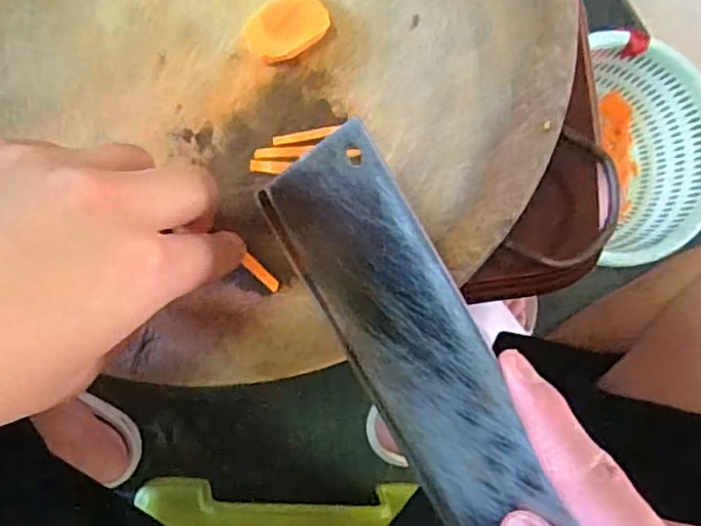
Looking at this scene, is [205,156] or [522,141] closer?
[205,156]

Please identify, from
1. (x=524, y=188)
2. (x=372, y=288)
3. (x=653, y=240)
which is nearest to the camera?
(x=372, y=288)

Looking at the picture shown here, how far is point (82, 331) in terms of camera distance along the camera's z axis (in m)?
0.175

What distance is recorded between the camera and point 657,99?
0.819 meters

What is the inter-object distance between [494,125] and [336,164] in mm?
111

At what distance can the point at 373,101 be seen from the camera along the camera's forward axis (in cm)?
30.4

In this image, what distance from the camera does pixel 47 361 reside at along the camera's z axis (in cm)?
17.1

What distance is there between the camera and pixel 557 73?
12.76 inches

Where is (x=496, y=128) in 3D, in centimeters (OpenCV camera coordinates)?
(6.8, -6.2, 31.2)

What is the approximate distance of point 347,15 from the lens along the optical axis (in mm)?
305

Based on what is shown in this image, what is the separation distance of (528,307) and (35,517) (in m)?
0.613

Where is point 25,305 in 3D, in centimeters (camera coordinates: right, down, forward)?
(-8.8, 1.1, 16.4)

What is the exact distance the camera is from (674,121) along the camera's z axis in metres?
0.828

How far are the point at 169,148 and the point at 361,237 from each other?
0.103m

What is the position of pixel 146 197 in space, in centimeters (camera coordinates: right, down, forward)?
(-6.4, -2.0, 19.4)

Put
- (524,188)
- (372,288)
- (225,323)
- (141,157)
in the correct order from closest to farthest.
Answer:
(141,157), (372,288), (225,323), (524,188)

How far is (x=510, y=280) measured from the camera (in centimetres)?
36.1

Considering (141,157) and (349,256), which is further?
(349,256)

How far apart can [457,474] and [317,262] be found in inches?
4.15

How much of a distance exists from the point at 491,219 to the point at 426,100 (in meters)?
0.064

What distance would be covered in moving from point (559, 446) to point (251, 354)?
0.444 ft

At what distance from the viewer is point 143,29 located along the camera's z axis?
0.937 ft
